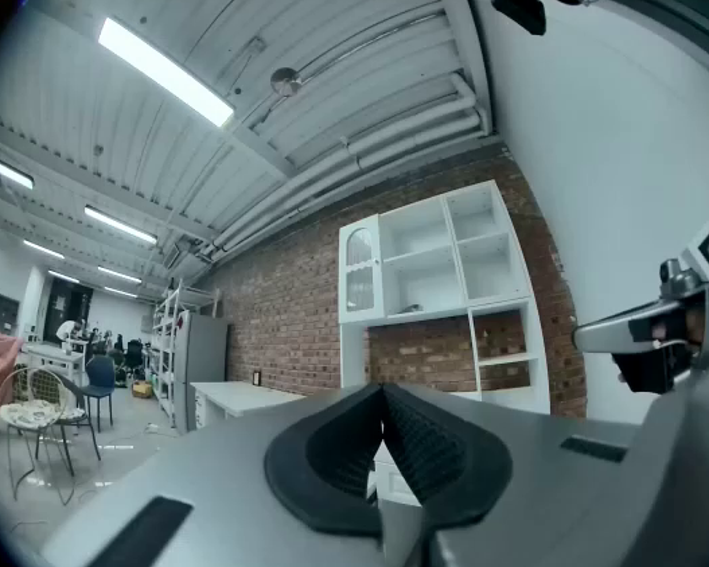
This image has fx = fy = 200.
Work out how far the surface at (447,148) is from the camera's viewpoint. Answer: 1.44m
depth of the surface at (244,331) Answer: 2.34m
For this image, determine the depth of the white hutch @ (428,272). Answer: 1.23m
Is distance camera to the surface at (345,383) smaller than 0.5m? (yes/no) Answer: no
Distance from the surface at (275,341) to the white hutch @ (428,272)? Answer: 1.61m
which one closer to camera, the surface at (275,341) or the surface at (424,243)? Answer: the surface at (424,243)
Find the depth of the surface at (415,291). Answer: 1.25m
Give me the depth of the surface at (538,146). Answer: 0.72m
